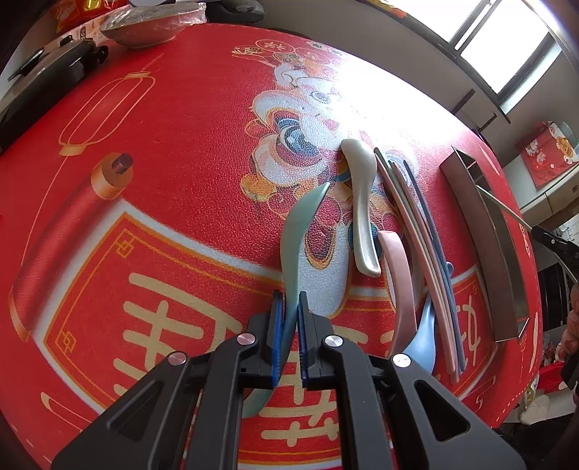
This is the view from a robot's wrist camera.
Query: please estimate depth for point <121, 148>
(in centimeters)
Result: 13.7 cm
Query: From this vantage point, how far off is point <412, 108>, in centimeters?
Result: 33.6 cm
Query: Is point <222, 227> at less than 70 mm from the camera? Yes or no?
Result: no
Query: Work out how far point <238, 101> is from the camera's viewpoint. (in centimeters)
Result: 19.2 cm
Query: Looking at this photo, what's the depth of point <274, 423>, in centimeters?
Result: 9.9 cm
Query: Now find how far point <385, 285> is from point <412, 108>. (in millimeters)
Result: 391 mm
